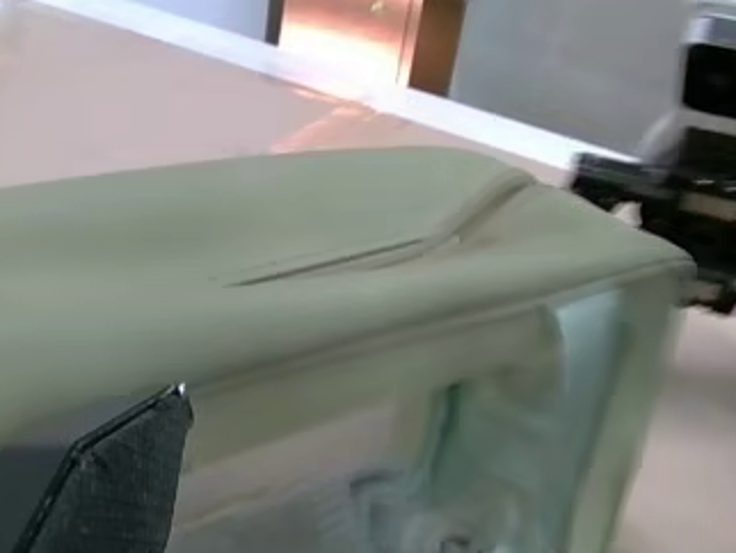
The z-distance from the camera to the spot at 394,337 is 0.179 m.
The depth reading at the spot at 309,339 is 0.166 m.
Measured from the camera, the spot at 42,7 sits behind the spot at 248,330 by 0.711 m.
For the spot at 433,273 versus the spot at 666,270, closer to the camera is the spot at 433,273.
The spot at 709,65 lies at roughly 0.301 m from the camera.
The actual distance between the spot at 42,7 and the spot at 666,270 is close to 0.784 m.
